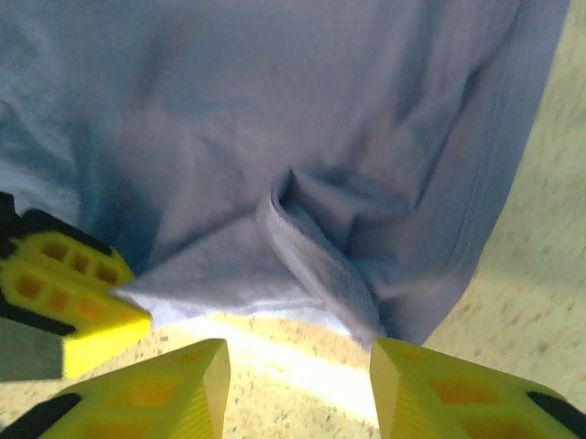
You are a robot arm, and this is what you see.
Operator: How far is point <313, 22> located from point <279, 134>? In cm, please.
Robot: ~6.0 cm
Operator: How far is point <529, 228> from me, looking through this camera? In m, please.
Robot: Roughly 0.158 m from the viewpoint.
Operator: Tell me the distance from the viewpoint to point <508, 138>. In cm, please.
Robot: Looks like 16.0 cm.
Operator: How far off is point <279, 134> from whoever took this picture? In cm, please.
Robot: Its depth is about 19.0 cm.
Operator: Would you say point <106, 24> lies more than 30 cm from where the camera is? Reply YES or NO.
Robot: NO
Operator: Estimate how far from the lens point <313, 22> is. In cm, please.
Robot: The camera is 18.4 cm from point <313, 22>.
